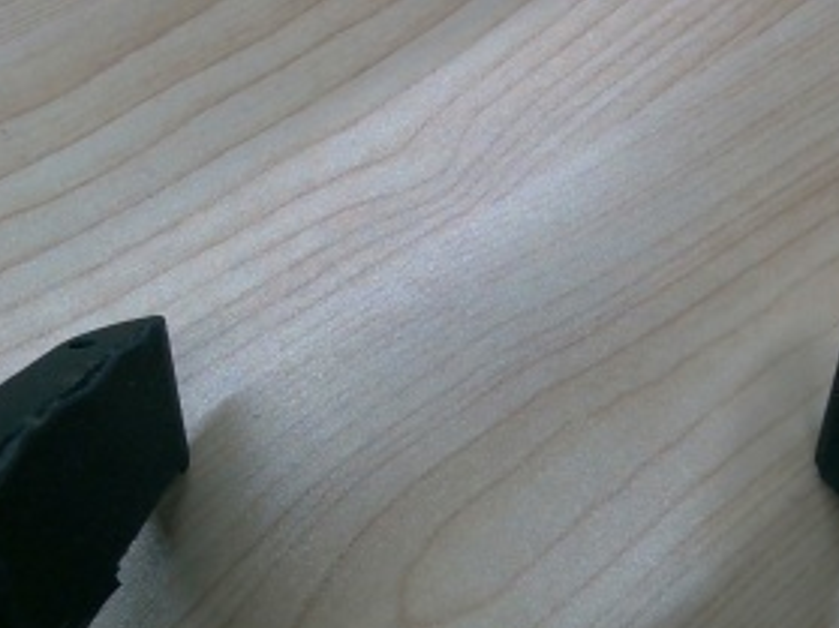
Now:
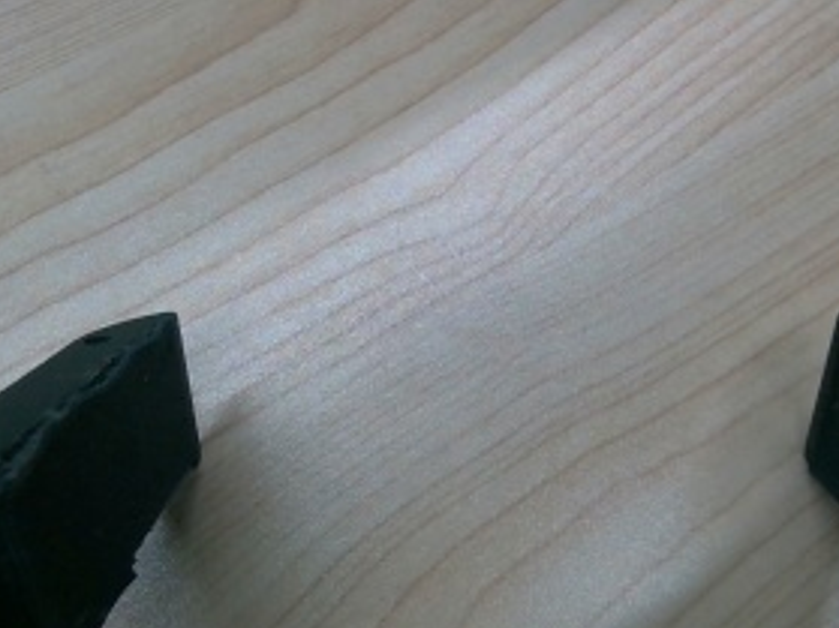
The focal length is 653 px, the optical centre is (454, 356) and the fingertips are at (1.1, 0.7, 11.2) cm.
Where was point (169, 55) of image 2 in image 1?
[130, 24]
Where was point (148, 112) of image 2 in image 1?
[109, 79]
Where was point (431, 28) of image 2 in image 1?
out of view
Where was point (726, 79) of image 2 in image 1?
[677, 37]
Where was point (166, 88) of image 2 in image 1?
[127, 55]
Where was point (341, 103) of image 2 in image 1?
[299, 67]
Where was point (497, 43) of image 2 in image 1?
[453, 6]
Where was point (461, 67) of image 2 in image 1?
[417, 30]
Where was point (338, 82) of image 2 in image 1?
[296, 47]
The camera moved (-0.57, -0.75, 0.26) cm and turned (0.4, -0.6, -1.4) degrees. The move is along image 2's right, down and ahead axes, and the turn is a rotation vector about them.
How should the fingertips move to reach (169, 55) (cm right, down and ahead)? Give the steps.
Match in image 1: (130, 24)
Lens distortion: small
Corrected for the turn = (130, 24) rotated by (-0.4, 0.6, 1.4) degrees = (148, 24)
Shift in y = 24 - 55 = -31 px
Pixels from centre = 24 - 356 = -332 px
Depth = (focal length × move down - pixels from centre × move ahead) / shift = (653 × (-0.75) - (-332) × 0.26) / (-31) = (-489.75 - (-86.32)) / (-31) = -403.43 / (-31) = 13.0 cm
Right of the camera = (x - centre x) × depth / focal length = (169 - 454) × 13.0 / 653 = -5.7 cm
Down from the camera = (y - centre y) × depth / focal length = (55 - 356) × 13.0 / 653 = -6.0 cm
Offset = (right, down, depth) - fingertips = (-5.7, -6.0, 13.0) - (1.1, 0.7, 11.2) = (-6.8, -6.7, 1.8) cm
Between the fingers? no
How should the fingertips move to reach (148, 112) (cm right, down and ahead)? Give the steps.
Match in image 1: (109, 79)
Lens distortion: small
Corrected for the turn = (109, 79) rotated by (-0.4, 0.6, 1.4) degrees = (125, 78)
Shift in y = 78 - 112 = -34 px
Pixels from centre = 78 - 356 = -278 px
Depth = (focal length × move down - pixels from centre × move ahead) / shift = (653 × (-0.75) - (-278) × 0.26) / (-34) = (-489.75 - (-72.28)) / (-34) = -417.47 / (-34) = 12.3 cm
Right of the camera = (x - centre x) × depth / focal length = (148 - 454) × 12.3 / 653 = -5.8 cm
Down from the camera = (y - centre y) × depth / focal length = (112 - 356) × 12.3 / 653 = -4.6 cm
Offset = (right, down, depth) - fingertips = (-5.8, -4.6, 12.3) - (1.1, 0.7, 11.2) = (-6.9, -5.3, 1.1) cm
Between the fingers? no
